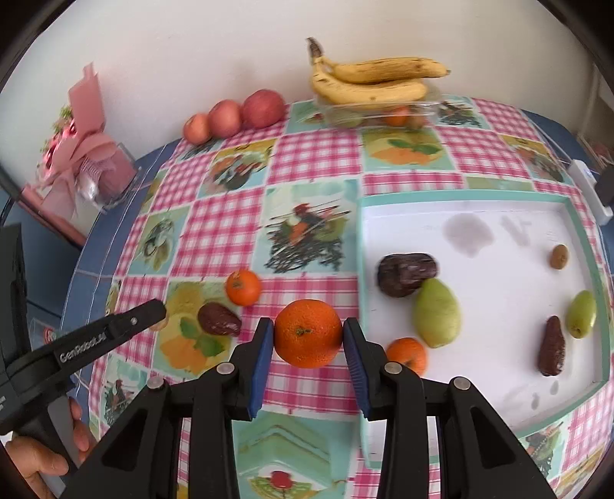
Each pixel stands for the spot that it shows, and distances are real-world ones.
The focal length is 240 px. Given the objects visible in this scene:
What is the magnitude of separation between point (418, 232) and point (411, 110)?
6.85 inches

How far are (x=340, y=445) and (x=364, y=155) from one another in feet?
1.009

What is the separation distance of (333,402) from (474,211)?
23.1 cm

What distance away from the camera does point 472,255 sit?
18.1 cm

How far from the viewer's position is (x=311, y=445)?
0.152 meters

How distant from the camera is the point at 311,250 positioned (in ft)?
0.761

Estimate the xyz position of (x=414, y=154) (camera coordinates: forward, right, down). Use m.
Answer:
(0.247, 0.135, -0.136)

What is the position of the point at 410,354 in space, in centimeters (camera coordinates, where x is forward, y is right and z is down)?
(14.1, 7.1, 6.2)

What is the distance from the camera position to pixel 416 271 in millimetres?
166

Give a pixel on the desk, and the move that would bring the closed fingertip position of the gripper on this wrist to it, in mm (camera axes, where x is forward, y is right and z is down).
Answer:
(315, 157), offset (154, 11, -173)

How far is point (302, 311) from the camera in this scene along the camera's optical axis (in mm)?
117

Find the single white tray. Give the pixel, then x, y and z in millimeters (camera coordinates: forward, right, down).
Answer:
[480,200], at (185, 178, -65)

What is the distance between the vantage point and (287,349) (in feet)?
0.369

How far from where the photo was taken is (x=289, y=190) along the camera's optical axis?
271 mm

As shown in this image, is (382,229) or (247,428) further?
(382,229)

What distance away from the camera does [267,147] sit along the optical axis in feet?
1.065

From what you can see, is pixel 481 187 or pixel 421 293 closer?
pixel 421 293

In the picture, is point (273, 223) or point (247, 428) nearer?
point (247, 428)

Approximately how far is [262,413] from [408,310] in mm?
154
